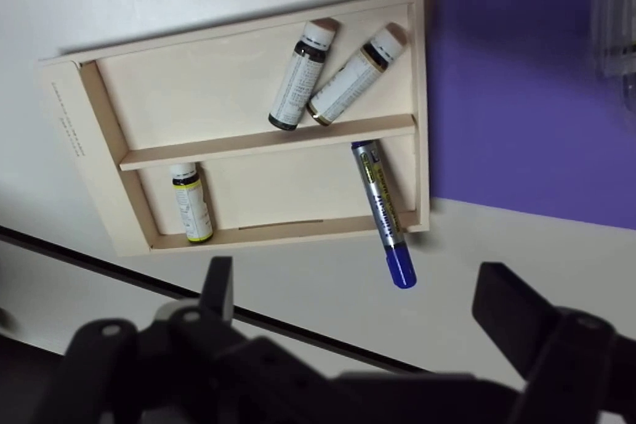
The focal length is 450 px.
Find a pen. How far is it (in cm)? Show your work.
Pixel: (383, 212)
Edge pixels: (363, 141), (407, 288)
Apparent size = sqrt((407 - 363)**2 + (288 - 141)**2) = 153 px
Actual size ~ 12.3 cm
Distance = focal length * actual size / apparent size = 450 * 12.3 / 153 = 36.2 cm
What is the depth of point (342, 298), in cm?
45.7
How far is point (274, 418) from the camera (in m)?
0.082
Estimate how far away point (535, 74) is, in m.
0.325
